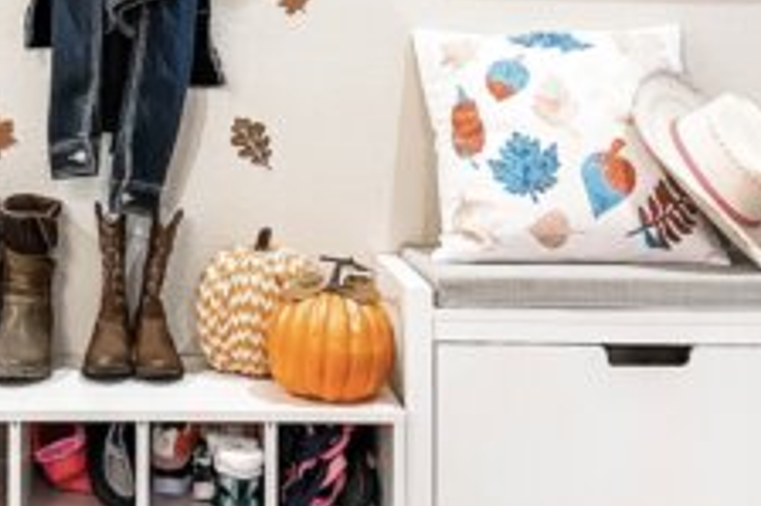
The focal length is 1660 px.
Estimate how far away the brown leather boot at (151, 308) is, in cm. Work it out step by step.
Edges: (157, 221), (160, 384)
Actual size ≈ 27.3 cm
Size in the image = sqrt((160 - 157)^2 + (384 - 221)^2) = 163 px
Depth = focal length * actual size / size in the image = 1660 * 27.3 / 163 = 278.0 cm
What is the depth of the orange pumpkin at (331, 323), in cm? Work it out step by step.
Edges: (332, 258), (332, 405)
Actual size ≈ 22.9 cm
Size in the image = 405 - 258 = 147 px
Depth = focal length * actual size / size in the image = 1660 * 22.9 / 147 = 258.6 cm
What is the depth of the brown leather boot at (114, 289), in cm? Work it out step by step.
Edges: (108, 210), (108, 383)
Actual size ≈ 29.0 cm
Size in the image = 383 - 210 = 173 px
Depth = focal length * actual size / size in the image = 1660 * 29.0 / 173 = 278.3 cm
